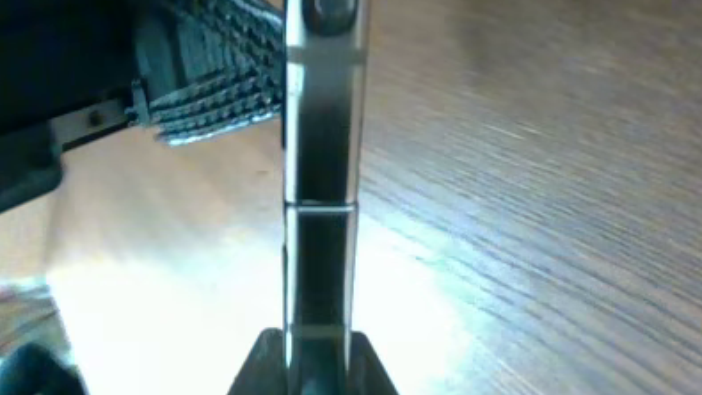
Operator: I need to know which is nearer the camera, point (331, 148) or point (487, 18). Reply in plain English.
Robot: Of point (331, 148) and point (487, 18), the one in front from the camera's view is point (331, 148).
Operator: Looking at this photo, what's the depth of point (452, 18)? Reply in plain English.
Robot: Along the camera's viewing axis, point (452, 18) is 21.5 centimeters out.
Operator: Tell me which of point (439, 121) and point (258, 253) is more distant from the lens. Reply in plain English.
Robot: Between point (258, 253) and point (439, 121), the one that lies farther from the camera is point (258, 253).
Operator: Let me know the depth of point (468, 96). Reply in plain English.
Robot: From where the picture was taken, point (468, 96) is about 21.1 centimeters away.
Operator: What's the camera depth reading for point (310, 136)? Reply in plain English.
Robot: Point (310, 136) appears at a camera distance of 6.2 centimeters.
